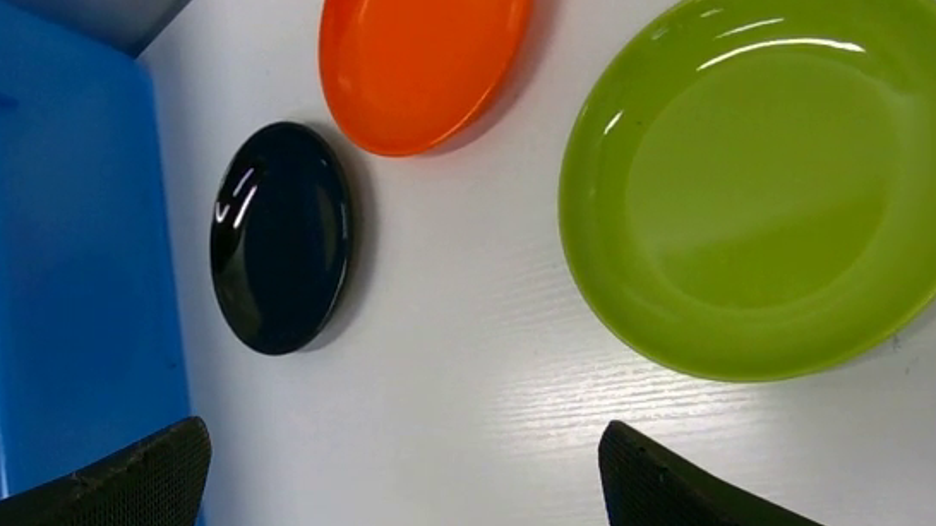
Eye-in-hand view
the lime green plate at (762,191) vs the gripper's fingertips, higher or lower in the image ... Higher
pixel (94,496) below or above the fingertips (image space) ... Below
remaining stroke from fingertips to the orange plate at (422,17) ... 0.29 metres
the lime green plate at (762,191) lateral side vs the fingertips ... Right
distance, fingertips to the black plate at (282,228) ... 0.32 metres
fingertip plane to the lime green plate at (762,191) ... 0.13 metres
